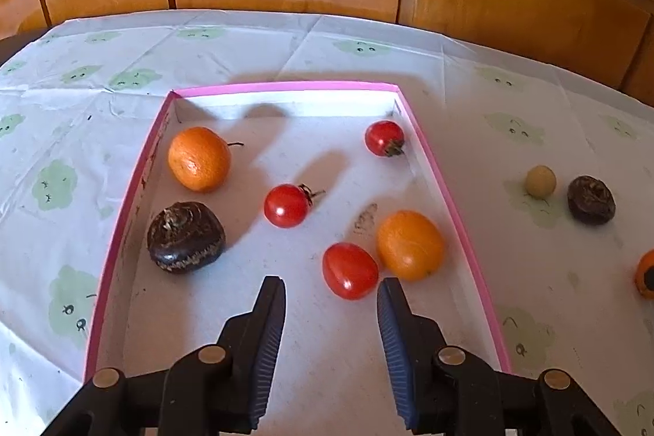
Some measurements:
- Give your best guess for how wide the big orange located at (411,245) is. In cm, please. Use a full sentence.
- To fit around the big orange located at (411,245), the fingers should spread 3.8 cm.
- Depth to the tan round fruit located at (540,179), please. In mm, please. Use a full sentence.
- Looking through the camera, the tan round fruit located at (540,179) is about 241 mm away.
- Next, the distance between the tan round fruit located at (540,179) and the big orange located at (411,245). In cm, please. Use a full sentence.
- From the tan round fruit located at (540,179) to the big orange located at (411,245) it is 14.2 cm.
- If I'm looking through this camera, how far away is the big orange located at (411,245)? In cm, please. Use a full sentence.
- The distance from the camera to the big orange located at (411,245) is 17.7 cm.
